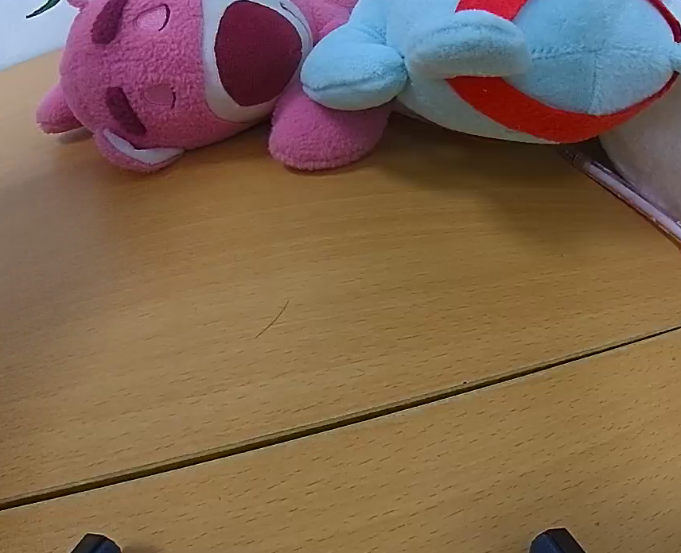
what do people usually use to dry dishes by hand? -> a tea towel
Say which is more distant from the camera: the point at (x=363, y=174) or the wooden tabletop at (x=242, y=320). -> the point at (x=363, y=174)
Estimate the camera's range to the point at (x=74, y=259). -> 18.8 centimeters
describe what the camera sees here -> Soft plush toys lie at the far side of a light wood-grain surface with a dark seam running across it, and two dark tips poke in at the bottom edge.
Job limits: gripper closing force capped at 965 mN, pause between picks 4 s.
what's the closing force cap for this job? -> 965 mN
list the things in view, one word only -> plushies
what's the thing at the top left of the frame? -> It's a pink plush toy with a big dark red nose and closed eyes.
